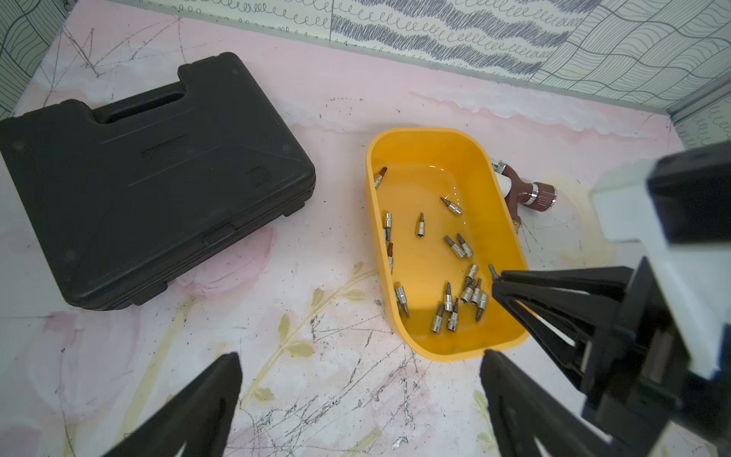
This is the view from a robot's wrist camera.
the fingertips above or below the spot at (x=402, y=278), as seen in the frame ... below
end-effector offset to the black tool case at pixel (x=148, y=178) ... 19.5 cm left / 1.5 cm up / 16.5 cm forward
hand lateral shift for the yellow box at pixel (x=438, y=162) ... 11.2 cm right
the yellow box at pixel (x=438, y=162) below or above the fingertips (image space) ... above
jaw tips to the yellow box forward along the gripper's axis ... 30.6 cm
